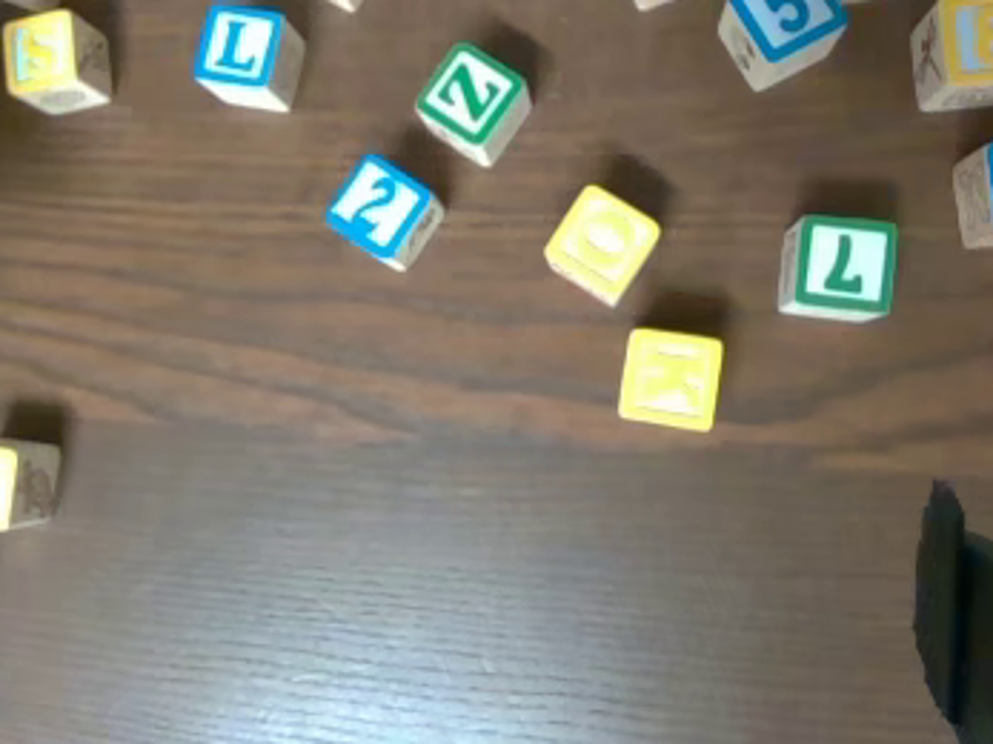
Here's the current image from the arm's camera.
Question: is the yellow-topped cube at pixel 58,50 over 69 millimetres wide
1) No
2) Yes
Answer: 1

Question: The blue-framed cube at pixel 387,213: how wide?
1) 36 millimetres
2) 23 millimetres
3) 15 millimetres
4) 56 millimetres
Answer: 1

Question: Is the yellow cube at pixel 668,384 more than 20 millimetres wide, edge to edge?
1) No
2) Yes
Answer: 2

